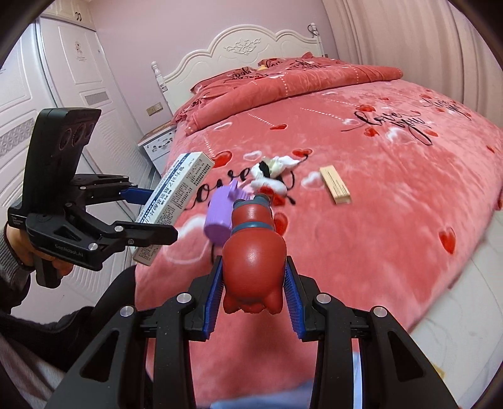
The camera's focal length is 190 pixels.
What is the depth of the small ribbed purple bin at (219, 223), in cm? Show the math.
True size ≈ 9.4 cm
Edges: (209, 239), (237, 184)
Size in the image = √((237 - 209)² + (239 - 184)²) = 62 px
Depth = focal length · true size / size in the image = 190 · 9.4 / 62 = 28.8 cm
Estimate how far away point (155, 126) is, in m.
1.793
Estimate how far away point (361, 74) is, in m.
0.842
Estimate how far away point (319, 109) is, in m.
0.649
